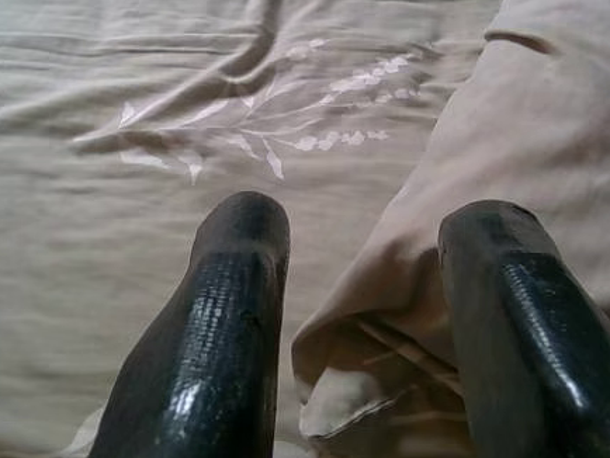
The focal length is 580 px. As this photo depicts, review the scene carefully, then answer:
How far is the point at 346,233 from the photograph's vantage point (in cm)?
36.5

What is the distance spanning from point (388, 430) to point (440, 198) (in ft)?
0.411

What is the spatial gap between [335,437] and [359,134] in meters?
0.210

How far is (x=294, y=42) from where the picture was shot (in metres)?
0.454

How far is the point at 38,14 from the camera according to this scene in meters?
0.473

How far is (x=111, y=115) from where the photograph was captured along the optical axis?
16.44 inches

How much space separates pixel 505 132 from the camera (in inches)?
10.46

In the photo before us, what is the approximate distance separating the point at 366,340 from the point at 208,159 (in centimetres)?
18.2

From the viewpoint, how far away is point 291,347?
0.306 metres

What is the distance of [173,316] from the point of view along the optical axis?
66 millimetres

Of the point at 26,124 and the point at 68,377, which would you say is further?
the point at 26,124

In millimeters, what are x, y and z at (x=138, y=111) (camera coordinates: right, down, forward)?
(-125, -89, 419)

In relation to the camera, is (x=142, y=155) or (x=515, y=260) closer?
(x=515, y=260)

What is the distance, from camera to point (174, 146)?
0.403 meters

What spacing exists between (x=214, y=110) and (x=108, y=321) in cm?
17.2

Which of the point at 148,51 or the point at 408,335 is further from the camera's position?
the point at 148,51

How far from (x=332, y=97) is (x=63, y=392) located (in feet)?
0.879

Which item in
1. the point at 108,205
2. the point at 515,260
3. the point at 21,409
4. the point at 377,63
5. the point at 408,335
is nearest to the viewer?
the point at 515,260

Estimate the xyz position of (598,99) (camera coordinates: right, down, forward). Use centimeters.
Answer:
(14.3, -6.3, 26.3)

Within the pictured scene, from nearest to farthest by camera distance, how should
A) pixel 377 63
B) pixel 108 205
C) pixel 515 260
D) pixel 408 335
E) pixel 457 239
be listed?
pixel 515 260 < pixel 457 239 < pixel 408 335 < pixel 108 205 < pixel 377 63

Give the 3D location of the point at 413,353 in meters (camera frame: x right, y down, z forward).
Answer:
(0.055, 0.062, 0.282)

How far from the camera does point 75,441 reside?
30.9 centimetres

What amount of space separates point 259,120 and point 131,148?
94 mm
